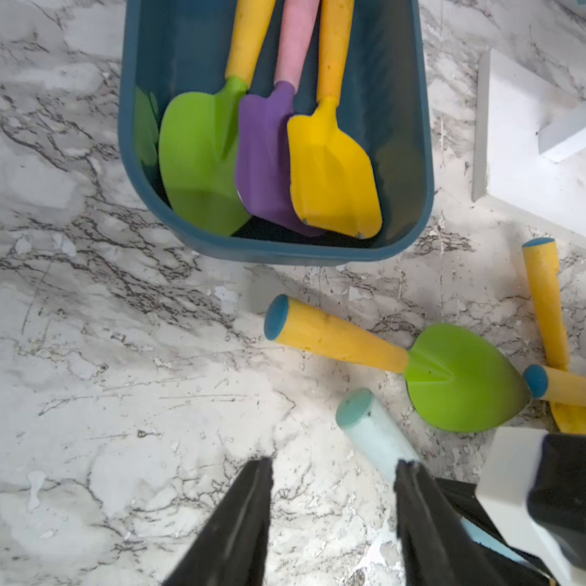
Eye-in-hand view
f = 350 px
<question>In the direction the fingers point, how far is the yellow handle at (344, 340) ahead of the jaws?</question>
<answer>~11.2 centimetres</answer>
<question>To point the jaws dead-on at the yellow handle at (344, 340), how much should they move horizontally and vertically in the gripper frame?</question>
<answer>0.7 centimetres right and 3.9 centimetres down</answer>
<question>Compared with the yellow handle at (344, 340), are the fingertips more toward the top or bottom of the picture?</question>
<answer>bottom</answer>
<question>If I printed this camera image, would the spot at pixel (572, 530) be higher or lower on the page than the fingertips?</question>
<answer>lower</answer>
